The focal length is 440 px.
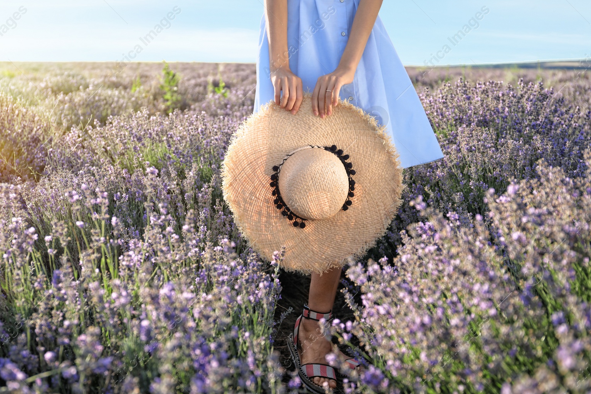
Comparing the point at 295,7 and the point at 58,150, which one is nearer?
the point at 295,7

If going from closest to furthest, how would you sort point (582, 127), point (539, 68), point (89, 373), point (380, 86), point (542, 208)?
point (89, 373) → point (542, 208) → point (380, 86) → point (582, 127) → point (539, 68)

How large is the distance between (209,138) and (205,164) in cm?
33

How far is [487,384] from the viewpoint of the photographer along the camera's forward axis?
1.26 meters

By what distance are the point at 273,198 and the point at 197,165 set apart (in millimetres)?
1353

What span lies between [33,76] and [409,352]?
1247 centimetres

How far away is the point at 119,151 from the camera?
3.83 m

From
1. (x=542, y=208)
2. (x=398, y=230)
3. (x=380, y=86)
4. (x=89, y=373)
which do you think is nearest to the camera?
(x=89, y=373)

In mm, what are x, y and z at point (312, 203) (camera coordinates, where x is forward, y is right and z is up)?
(1899, 72, -27)

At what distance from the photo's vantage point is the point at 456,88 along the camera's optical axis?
15.7 feet

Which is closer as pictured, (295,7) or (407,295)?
(407,295)

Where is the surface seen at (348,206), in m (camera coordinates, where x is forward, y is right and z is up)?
(2.12, 0.26, -0.05)

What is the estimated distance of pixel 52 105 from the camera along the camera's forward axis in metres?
5.95

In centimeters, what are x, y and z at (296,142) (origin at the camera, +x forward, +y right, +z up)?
(210, 0, 26)

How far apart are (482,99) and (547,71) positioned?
688 cm

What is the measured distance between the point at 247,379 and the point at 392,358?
463 mm

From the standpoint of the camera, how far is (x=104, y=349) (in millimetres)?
1697

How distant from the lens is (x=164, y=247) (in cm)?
171

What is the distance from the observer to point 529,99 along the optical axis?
4.15 meters

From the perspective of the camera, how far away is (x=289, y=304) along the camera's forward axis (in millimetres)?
2836

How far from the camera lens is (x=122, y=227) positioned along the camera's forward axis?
229cm

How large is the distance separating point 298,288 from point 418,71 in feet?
32.0

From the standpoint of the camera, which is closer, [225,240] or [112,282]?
[112,282]
